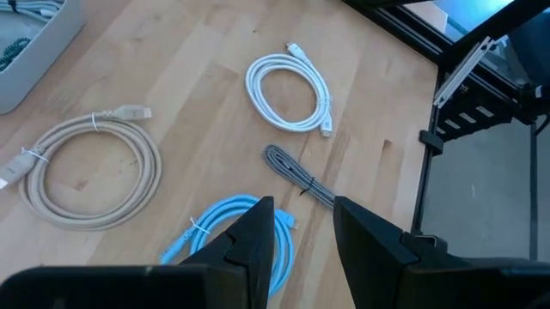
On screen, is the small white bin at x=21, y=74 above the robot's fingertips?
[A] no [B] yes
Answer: B
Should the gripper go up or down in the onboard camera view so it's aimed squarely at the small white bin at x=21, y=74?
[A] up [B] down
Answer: A
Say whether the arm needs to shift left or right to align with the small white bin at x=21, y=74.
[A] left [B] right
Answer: A
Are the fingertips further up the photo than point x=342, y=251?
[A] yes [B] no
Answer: A
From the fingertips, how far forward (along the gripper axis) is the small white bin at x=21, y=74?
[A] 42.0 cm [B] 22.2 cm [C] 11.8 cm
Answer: B
